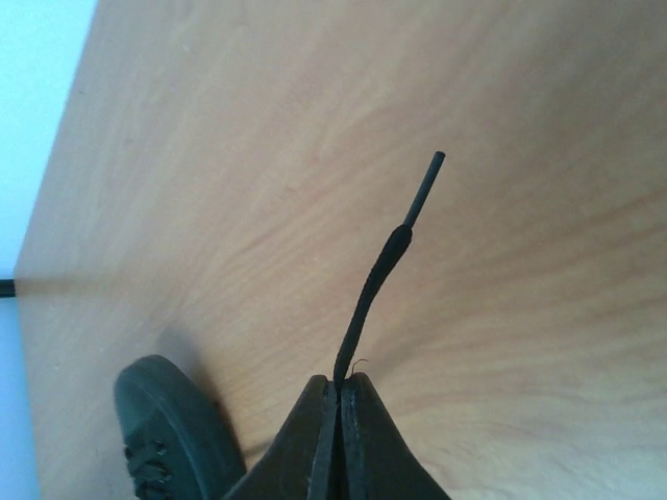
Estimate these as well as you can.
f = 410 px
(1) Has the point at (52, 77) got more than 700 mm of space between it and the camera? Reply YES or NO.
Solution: NO
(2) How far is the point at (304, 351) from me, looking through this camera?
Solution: 227 mm
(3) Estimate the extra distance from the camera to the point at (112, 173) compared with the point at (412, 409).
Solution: 250 mm
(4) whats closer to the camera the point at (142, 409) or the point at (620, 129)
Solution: The point at (620, 129)
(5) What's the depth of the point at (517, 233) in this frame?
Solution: 148 mm
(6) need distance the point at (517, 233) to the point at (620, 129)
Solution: 45 mm
